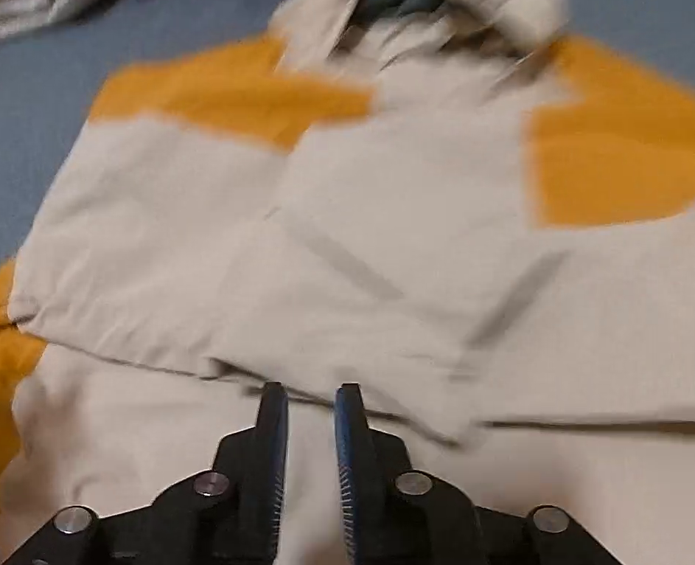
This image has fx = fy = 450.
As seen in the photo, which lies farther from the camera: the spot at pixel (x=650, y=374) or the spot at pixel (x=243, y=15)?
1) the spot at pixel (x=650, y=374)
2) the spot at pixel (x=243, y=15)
2
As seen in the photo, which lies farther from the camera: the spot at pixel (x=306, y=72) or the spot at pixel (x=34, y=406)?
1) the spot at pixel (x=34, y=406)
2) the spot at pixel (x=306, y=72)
2
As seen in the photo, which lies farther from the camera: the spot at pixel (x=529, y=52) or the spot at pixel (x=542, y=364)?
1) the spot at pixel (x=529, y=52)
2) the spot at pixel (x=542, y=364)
1
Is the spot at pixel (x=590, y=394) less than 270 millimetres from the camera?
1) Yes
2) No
1
